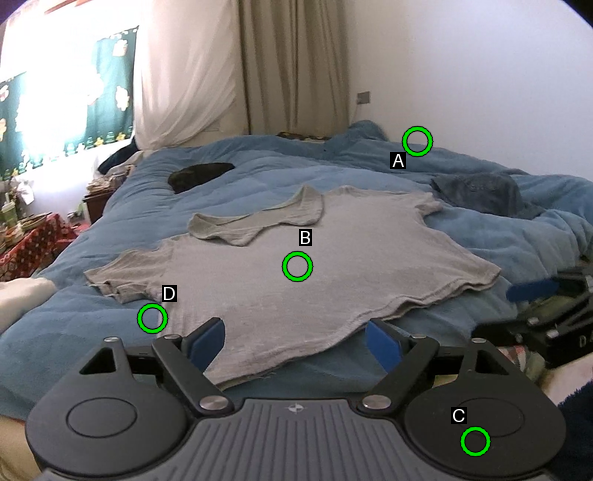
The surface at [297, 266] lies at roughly 357 millimeters from the camera.
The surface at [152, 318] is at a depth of 248 millimeters.
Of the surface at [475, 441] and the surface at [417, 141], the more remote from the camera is the surface at [417, 141].
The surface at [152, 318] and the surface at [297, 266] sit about 189 millimeters from each other.
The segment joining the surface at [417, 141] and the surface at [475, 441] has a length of 1624 millimeters.
